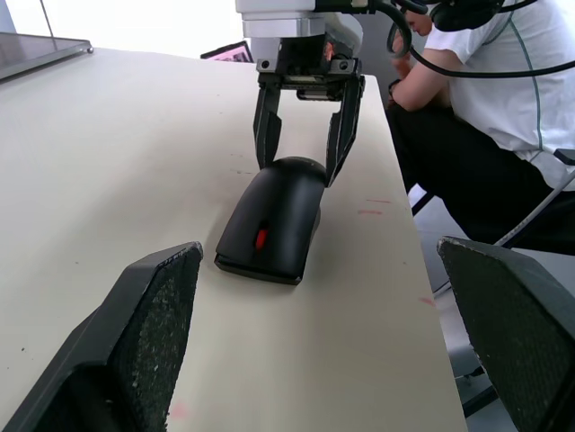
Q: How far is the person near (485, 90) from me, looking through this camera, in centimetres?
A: 85 cm
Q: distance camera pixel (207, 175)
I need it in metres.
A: 0.34 m
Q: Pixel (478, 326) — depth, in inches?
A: 3 in
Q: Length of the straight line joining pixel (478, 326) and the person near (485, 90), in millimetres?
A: 937 mm
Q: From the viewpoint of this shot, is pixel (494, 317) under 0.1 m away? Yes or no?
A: Yes
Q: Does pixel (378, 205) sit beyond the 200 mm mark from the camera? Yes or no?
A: Yes
